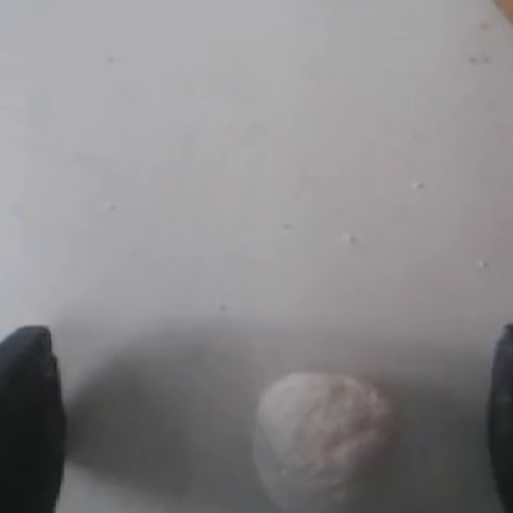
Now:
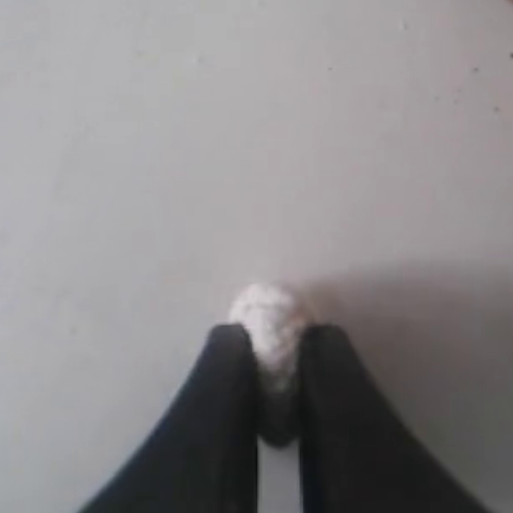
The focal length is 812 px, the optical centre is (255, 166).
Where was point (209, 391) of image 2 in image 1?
on the gripper
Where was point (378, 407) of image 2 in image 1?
on the gripper
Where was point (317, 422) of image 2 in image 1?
on the gripper
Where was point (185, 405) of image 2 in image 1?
on the gripper
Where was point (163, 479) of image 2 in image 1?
on the gripper
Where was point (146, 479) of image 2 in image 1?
on the gripper
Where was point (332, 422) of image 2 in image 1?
on the gripper
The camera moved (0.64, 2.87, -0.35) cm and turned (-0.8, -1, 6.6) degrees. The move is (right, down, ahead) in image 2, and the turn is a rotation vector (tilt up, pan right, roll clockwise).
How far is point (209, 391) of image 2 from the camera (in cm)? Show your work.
Match in image 1: it moves with the camera, so can't triangulate
Estimated depth ≈ 9.5 cm
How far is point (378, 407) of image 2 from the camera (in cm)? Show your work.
Match in image 1: it moves with the camera, so can't triangulate
Estimated depth ≈ 9.2 cm
